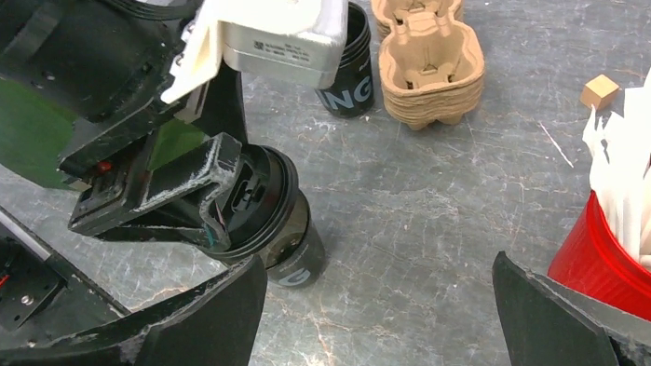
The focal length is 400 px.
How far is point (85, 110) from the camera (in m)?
0.169
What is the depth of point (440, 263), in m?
0.397
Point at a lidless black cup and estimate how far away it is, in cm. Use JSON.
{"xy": [347, 97], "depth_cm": 45.7}
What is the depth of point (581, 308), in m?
0.094
